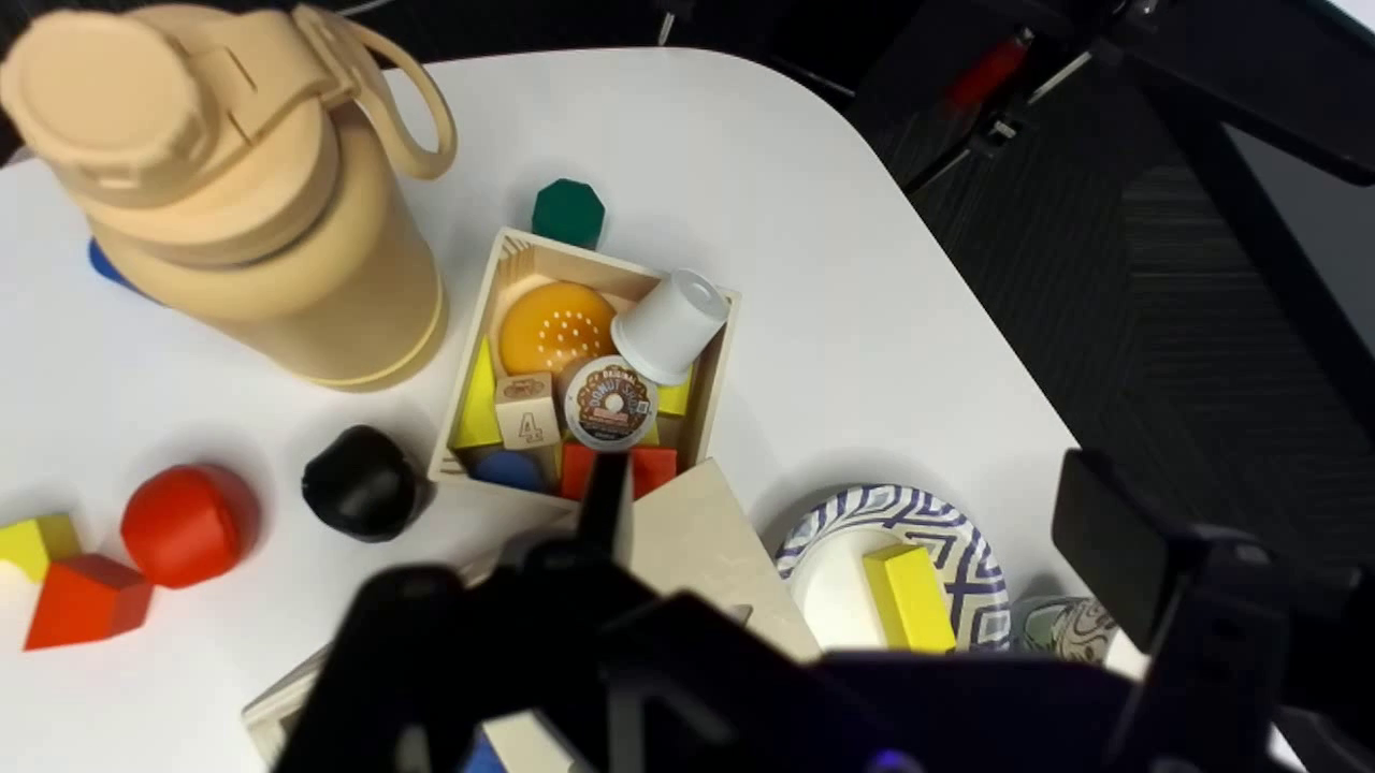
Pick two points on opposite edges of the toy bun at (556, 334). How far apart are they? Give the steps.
Real size ≈ 5.4 cm
Endpoints: (556, 377), (558, 281)
Apparent size = √((558 − 556)² + (377 − 281)²) = 96 px
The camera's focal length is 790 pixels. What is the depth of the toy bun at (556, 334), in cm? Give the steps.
Distance = focal length × real size / apparent size = 790 × 5.4 / 96 = 44.4 cm
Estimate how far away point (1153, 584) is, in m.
0.126
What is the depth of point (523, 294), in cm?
44.2
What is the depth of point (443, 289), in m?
0.423
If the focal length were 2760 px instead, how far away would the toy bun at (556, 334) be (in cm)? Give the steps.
Distance = focal length × real size / apparent size = 2760 × 5.4 / 96 = 155.3 cm
